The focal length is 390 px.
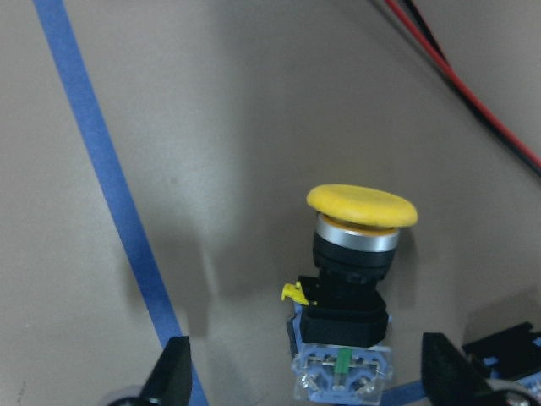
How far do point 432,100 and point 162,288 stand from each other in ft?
0.436

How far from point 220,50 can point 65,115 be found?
0.063m

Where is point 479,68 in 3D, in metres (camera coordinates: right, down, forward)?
(0.082, -0.054, 0.155)

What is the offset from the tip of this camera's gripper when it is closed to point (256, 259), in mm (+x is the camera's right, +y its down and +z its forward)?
(-19, -35, 2)

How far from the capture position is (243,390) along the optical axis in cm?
17.3

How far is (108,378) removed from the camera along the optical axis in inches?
6.59

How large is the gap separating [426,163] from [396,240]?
0.141ft

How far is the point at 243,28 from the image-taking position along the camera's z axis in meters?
0.146

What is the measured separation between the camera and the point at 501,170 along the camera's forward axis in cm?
16.3

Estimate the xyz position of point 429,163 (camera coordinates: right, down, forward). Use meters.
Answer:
(0.064, -0.017, 0.160)

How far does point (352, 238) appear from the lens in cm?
13.1

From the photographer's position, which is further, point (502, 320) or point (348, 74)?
point (502, 320)

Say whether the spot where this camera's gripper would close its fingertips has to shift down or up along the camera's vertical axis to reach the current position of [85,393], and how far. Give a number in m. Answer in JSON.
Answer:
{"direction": "down", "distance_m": 0.024}

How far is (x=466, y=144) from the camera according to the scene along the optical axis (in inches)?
6.30

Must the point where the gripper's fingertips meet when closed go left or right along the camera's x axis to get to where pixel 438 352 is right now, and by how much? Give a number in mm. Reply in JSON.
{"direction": "right", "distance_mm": 43}

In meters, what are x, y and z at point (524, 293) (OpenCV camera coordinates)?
(0.112, 0.039, 0.174)

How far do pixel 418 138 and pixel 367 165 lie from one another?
23 mm

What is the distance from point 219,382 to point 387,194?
0.355 ft

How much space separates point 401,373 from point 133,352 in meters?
0.118

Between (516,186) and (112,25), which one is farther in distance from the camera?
(516,186)

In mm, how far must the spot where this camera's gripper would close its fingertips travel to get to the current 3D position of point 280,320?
14

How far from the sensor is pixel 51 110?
14.6cm

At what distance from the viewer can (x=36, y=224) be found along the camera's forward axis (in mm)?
154

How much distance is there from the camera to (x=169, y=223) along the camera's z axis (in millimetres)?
157

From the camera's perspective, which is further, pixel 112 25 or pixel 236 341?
pixel 236 341
